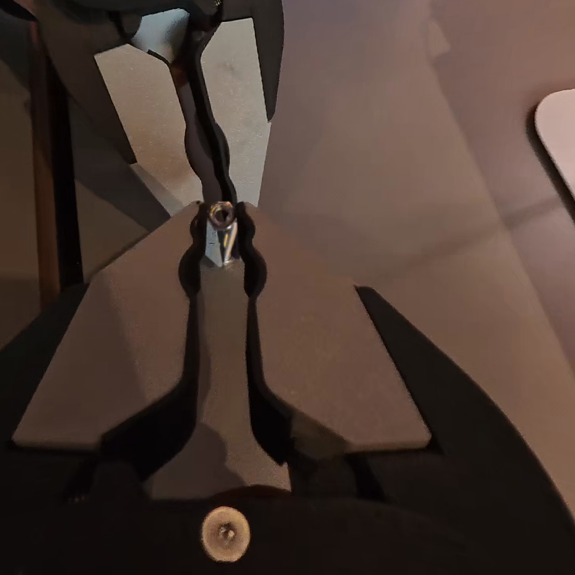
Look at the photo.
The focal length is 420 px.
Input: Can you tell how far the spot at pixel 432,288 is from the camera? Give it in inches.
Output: 9.0in
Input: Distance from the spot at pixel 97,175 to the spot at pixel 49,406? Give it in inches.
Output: 6.9in
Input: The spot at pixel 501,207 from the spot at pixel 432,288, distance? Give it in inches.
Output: 2.6in
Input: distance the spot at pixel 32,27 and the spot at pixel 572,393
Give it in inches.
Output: 14.0in
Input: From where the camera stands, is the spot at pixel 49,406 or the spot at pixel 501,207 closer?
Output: The spot at pixel 49,406
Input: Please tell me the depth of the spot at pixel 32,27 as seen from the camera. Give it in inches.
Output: 8.9in
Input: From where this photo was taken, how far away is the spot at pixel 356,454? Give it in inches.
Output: 2.7in
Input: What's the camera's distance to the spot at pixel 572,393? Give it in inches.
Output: 8.9in
